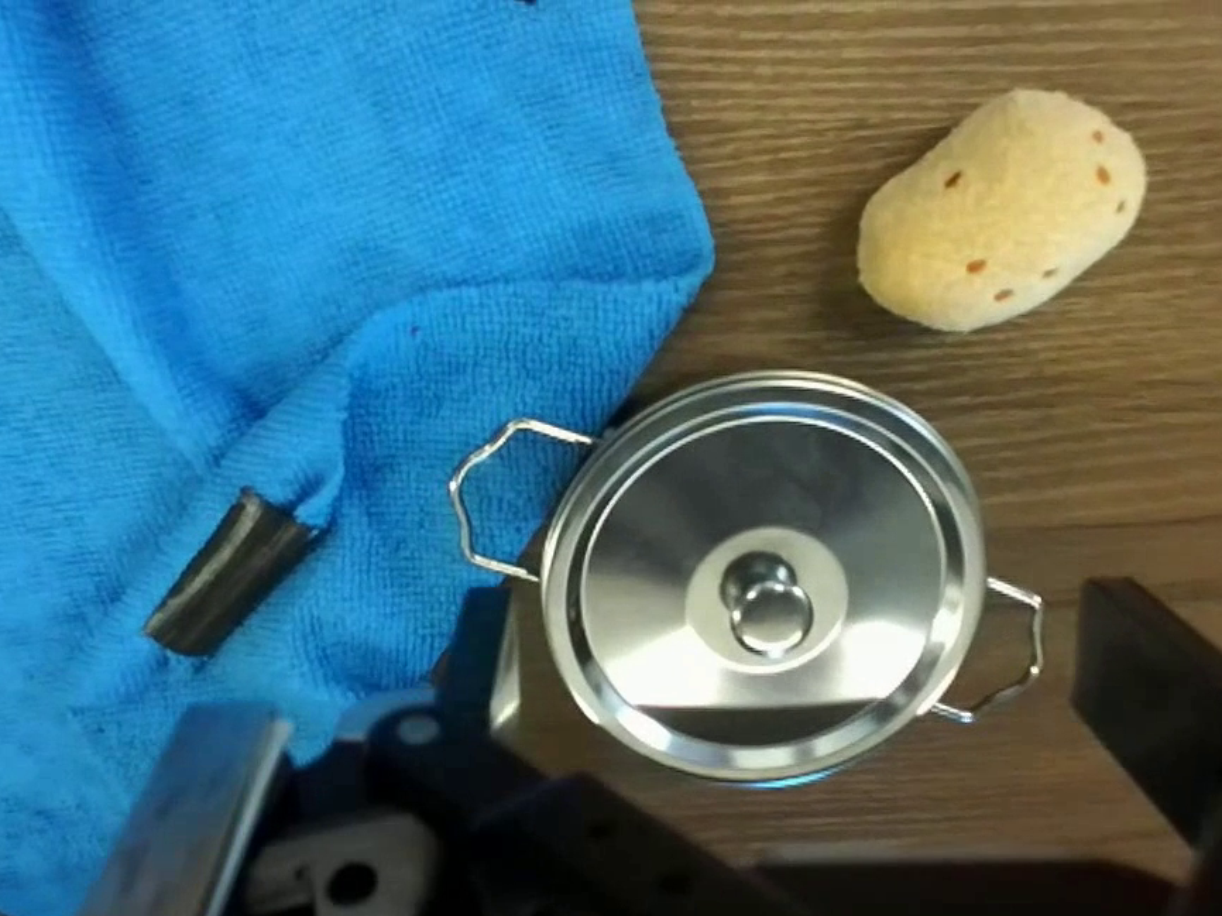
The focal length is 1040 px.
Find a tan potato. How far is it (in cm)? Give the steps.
Location: (1001, 212)
Edges: (939, 141), (1061, 291)
Size in the image = sqrt((1061 - 939)^2 + (291 - 141)^2) = 193 px
Real size: about 3.9 cm
Depth = focal length * real size / size in the image = 1040 * 3.9 / 193 = 21.0 cm
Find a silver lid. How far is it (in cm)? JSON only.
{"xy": [768, 466], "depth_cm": 22.6}
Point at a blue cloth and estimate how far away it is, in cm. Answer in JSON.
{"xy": [260, 311], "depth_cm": 23.3}
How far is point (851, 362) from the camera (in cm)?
24.7
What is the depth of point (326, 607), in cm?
24.7
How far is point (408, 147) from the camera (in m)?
0.219
